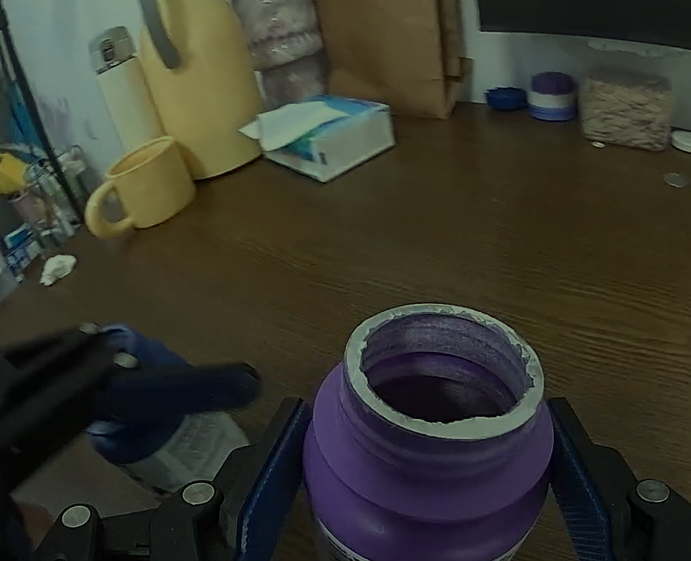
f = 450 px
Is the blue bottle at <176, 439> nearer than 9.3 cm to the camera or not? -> nope
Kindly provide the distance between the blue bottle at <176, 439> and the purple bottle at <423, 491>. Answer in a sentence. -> The distance of the blue bottle at <176, 439> from the purple bottle at <423, 491> is about 13.9 cm.
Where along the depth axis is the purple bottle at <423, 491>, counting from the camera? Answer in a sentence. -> The z-distance from the camera to the purple bottle at <423, 491> is 7.7 cm.
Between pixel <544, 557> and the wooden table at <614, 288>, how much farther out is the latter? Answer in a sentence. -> The depth of the wooden table at <614, 288> exceeds that of pixel <544, 557> by 10.0 cm.
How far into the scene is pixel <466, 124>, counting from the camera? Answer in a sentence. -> From where the picture was taken, pixel <466, 124> is about 49.5 cm away.
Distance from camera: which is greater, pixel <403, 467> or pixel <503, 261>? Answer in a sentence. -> In this photo, of pixel <403, 467> and pixel <503, 261>, the more distant one is pixel <503, 261>.
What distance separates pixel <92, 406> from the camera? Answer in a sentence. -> Pixel <92, 406> appears at a camera distance of 12.5 cm.
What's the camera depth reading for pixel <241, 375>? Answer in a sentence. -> The camera is separated from pixel <241, 375> by 15.4 cm.
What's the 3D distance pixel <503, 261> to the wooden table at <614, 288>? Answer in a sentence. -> A string stretched from pixel <503, 261> to the wooden table at <614, 288> would measure 8.0 cm.
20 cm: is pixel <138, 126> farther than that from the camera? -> yep
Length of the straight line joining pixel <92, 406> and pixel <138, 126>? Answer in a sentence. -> Measured in 3D, the distance from pixel <92, 406> to pixel <138, 126> is 49.2 cm.
